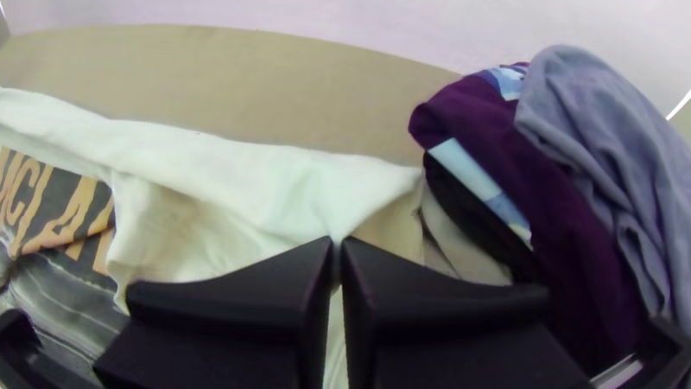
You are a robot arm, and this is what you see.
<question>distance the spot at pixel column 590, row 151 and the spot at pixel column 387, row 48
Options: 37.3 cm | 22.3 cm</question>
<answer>37.3 cm</answer>
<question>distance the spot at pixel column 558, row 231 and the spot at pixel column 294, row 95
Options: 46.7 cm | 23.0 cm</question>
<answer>23.0 cm</answer>
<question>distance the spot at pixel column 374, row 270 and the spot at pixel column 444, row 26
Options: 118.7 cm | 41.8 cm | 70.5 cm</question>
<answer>41.8 cm</answer>
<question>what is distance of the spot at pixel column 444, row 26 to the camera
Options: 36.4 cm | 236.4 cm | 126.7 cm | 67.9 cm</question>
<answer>36.4 cm</answer>
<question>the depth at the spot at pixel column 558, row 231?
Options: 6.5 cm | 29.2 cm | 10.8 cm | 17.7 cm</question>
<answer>10.8 cm</answer>
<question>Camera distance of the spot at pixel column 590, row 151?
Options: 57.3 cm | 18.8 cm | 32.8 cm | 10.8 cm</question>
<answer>10.8 cm</answer>
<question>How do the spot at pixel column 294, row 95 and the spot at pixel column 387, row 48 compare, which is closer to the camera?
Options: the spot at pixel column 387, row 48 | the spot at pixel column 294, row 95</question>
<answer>the spot at pixel column 294, row 95</answer>
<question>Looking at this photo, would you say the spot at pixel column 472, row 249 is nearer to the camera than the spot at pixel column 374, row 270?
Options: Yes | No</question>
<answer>No</answer>
